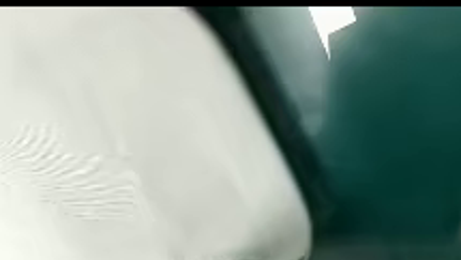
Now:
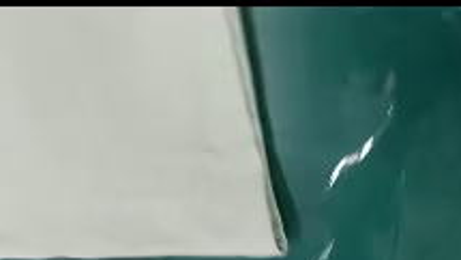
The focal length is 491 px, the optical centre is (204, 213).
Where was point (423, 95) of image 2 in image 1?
out of view
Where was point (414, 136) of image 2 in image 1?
out of view
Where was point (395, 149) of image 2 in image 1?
out of view
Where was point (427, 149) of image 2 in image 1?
out of view
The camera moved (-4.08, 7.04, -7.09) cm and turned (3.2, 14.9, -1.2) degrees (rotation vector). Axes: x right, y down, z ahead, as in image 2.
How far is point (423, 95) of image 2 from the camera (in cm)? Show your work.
Same point in image 1: out of view, so can't triangulate
Estimated depth ~ 22.9 cm
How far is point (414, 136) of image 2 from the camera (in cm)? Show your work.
Same point in image 1: out of view, so can't triangulate
Estimated depth ~ 24.0 cm
